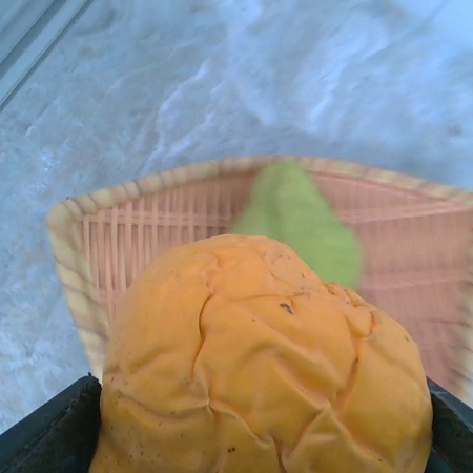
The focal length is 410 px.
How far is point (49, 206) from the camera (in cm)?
22.8
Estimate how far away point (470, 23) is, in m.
0.31
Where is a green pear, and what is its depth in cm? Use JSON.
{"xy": [300, 221], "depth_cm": 21.5}
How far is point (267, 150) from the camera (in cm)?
25.9
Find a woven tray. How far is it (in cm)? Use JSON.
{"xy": [77, 264], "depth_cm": 18.7}
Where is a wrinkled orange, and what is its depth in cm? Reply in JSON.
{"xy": [261, 357], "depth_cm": 7.1}
